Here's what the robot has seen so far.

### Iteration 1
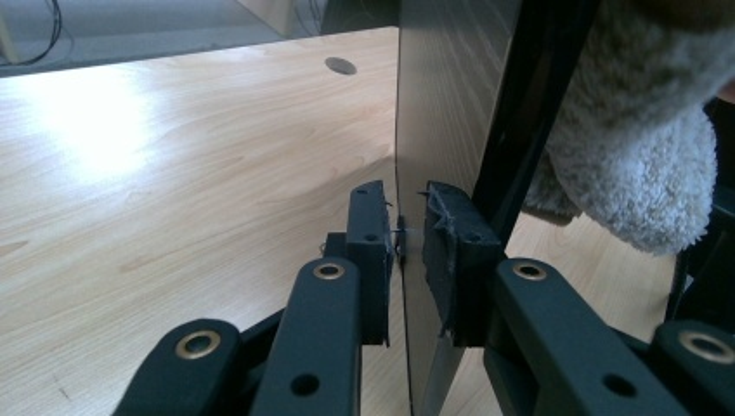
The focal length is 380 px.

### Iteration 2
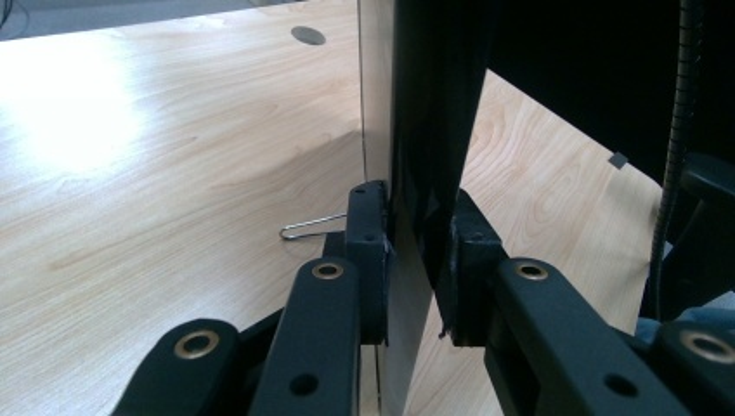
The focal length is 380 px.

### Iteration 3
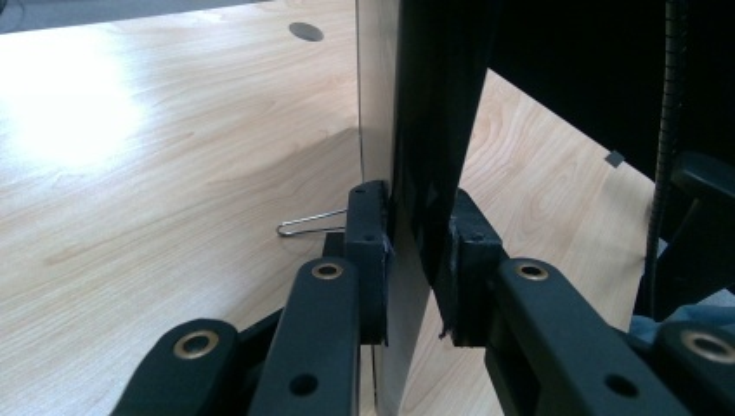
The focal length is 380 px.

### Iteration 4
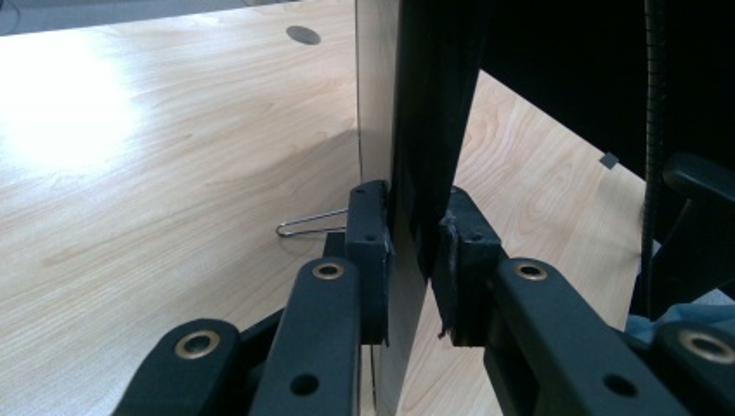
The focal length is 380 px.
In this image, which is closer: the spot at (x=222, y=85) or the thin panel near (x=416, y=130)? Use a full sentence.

Comparing the spot at (x=222, y=85) and the thin panel near (x=416, y=130), the smaller distance from the camera belongs to the thin panel near (x=416, y=130).

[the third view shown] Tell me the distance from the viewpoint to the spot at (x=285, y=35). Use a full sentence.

In camera coordinates, the spot at (x=285, y=35) has a depth of 0.496m.

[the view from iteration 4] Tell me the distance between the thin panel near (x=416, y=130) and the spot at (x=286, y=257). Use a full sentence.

The direct distance between the thin panel near (x=416, y=130) and the spot at (x=286, y=257) works out to 0.235m.

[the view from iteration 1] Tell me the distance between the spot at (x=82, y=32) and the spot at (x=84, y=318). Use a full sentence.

The spot at (x=82, y=32) and the spot at (x=84, y=318) sit about 1.737m from each other.

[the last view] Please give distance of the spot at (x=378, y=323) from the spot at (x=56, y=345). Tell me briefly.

Straight-line distance, the spot at (x=378, y=323) to the spot at (x=56, y=345): 0.222m.

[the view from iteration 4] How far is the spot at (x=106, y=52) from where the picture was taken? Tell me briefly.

From the lens, the spot at (x=106, y=52) is about 0.373m away.

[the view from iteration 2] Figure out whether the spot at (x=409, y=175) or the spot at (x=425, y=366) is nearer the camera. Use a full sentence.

Of the spot at (x=425, y=366) and the spot at (x=409, y=175), the lower depth value goes to the spot at (x=409, y=175).

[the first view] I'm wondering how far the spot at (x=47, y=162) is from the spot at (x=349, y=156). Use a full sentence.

Taking depth into account, the spot at (x=349, y=156) and the spot at (x=47, y=162) are 0.267m apart.

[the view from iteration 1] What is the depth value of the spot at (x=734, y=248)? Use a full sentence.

The spot at (x=734, y=248) has a depth from the camera of 0.419m.

